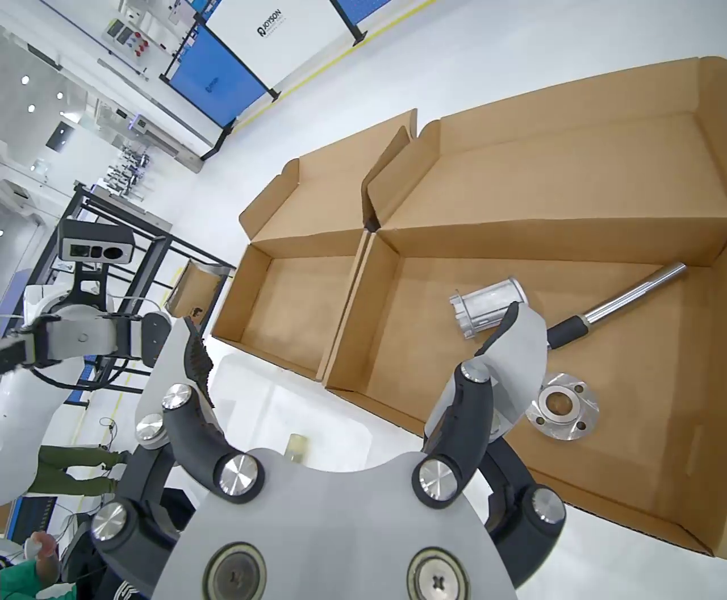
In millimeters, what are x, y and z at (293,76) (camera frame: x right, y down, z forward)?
(-655, -2490, 3076)

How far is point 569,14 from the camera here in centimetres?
114.2

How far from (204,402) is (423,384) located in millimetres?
276

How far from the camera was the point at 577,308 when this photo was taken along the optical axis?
247mm

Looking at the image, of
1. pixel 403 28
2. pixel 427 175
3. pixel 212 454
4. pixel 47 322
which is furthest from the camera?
pixel 403 28

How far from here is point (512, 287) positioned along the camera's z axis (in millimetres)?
251

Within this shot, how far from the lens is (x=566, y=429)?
0.211m

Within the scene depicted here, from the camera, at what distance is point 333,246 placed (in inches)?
18.50

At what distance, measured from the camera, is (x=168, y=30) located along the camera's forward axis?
300.0cm

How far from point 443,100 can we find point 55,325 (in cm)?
181.2

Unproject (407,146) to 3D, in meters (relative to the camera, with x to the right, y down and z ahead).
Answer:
(0.087, -0.220, 0.408)

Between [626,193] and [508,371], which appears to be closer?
[508,371]

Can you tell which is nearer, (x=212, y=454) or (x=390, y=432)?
(x=212, y=454)

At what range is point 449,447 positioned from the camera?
0.206ft

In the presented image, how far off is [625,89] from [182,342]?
0.493 m

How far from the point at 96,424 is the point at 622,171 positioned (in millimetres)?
4610

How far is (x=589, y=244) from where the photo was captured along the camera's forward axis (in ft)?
0.764
